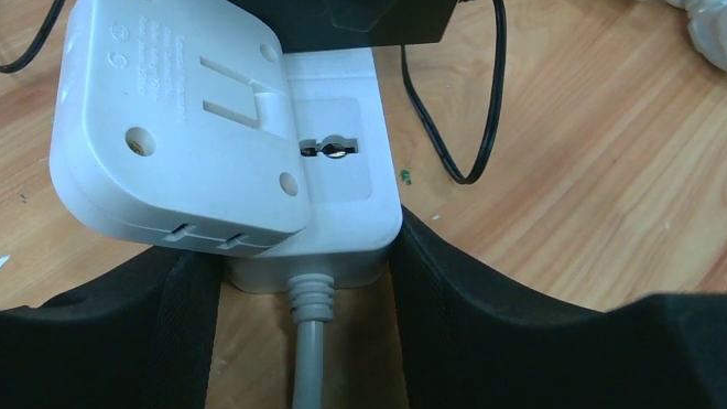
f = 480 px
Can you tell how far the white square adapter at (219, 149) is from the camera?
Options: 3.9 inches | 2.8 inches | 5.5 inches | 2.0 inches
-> 3.9 inches
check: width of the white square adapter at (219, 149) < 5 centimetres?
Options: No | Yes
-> No
